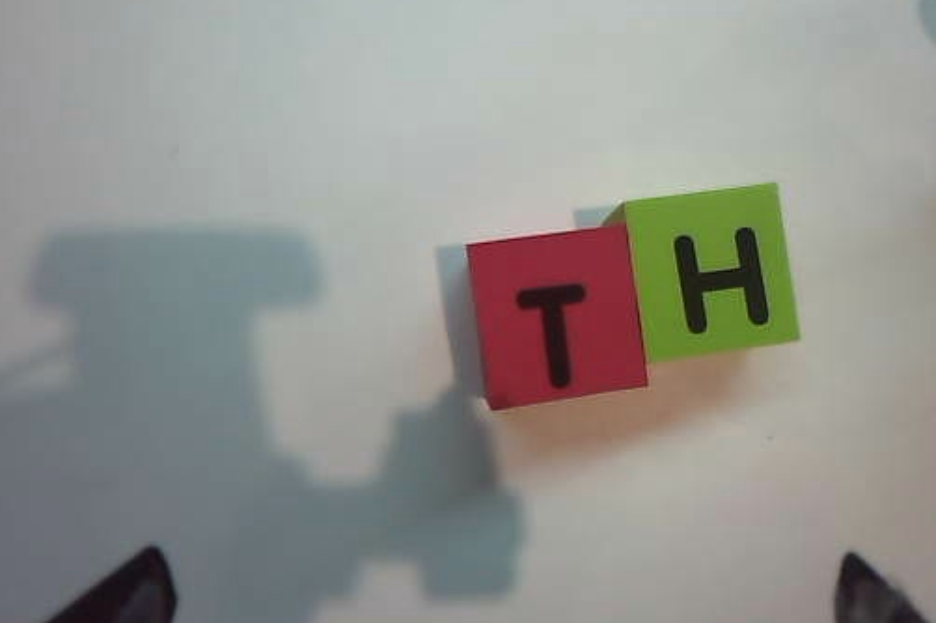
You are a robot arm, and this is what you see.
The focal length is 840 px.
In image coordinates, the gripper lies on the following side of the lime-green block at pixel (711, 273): left.
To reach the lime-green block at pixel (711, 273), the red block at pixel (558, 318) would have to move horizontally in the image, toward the right.
